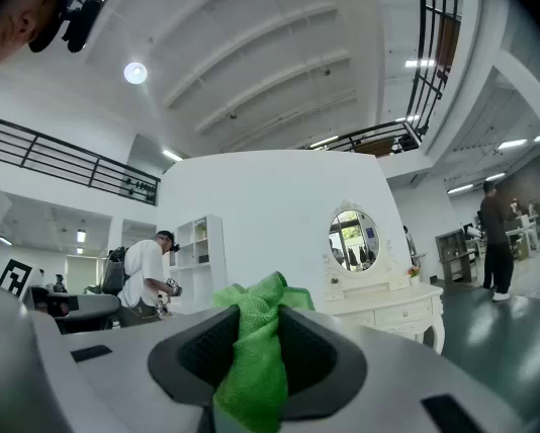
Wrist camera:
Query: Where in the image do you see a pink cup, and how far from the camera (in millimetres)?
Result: Can't see any pink cup.
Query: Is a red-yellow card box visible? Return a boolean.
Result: False
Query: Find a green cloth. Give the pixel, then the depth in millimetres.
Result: x=255, y=361, 75 millimetres
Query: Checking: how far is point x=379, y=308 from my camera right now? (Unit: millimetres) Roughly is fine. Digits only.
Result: 768
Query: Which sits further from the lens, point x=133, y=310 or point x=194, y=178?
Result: point x=194, y=178
